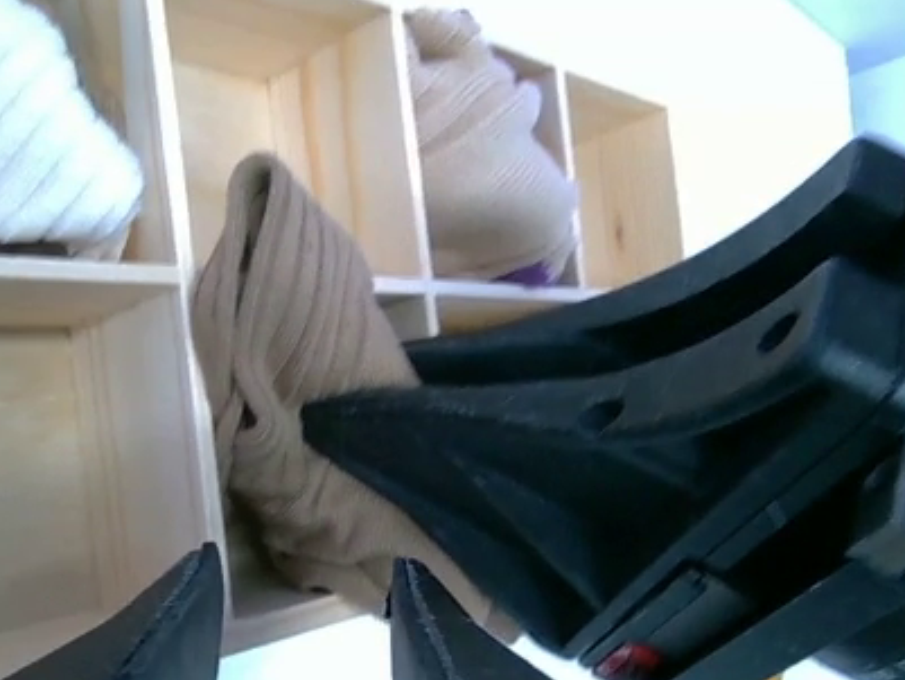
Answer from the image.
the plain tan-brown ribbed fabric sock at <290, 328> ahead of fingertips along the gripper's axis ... 6.0 centimetres
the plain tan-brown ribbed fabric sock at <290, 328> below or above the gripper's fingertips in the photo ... above
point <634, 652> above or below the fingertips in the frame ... below
